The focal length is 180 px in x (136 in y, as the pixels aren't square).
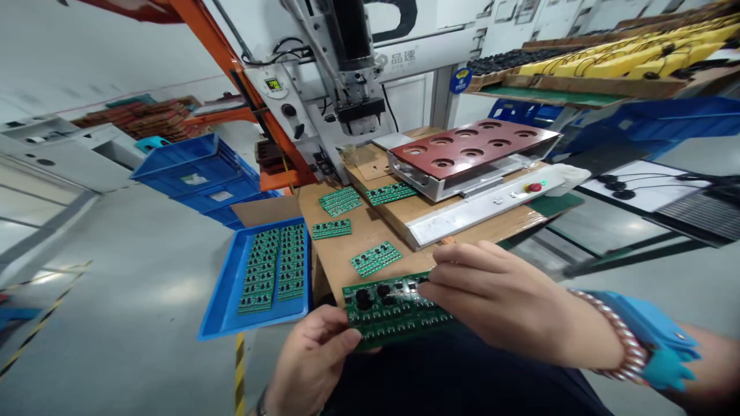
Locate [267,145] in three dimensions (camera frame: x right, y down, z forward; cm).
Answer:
(-59.5, -47.3, 101.5)

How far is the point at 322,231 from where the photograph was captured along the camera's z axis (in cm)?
59.5

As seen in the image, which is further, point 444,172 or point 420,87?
point 420,87

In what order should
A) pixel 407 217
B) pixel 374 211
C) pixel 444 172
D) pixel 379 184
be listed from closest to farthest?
pixel 444 172, pixel 407 217, pixel 379 184, pixel 374 211

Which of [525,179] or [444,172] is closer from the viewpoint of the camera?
[444,172]

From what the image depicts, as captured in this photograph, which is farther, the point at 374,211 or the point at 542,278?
the point at 374,211

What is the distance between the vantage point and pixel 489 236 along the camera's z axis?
0.51 m

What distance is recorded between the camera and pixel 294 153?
830mm

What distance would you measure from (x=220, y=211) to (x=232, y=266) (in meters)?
0.49

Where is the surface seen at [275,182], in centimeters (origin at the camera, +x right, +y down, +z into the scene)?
(-54.1, -19.7, 99.5)

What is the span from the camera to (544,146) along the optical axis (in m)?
0.44

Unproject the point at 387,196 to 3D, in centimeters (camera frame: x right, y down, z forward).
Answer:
(3.8, -4.5, 47.8)

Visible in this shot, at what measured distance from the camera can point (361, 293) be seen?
17.7 cm

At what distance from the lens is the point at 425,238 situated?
40.9cm

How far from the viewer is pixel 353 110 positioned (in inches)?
15.83

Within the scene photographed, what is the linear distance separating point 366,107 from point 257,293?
3.099 feet

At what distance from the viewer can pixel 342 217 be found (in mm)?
643

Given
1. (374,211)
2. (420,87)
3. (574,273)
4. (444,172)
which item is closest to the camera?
(444,172)

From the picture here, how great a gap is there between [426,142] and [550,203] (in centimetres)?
49.4

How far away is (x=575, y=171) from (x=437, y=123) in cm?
51.4

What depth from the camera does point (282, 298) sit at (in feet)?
2.31

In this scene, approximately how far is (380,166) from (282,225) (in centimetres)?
70.1

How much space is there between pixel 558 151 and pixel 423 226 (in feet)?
7.05
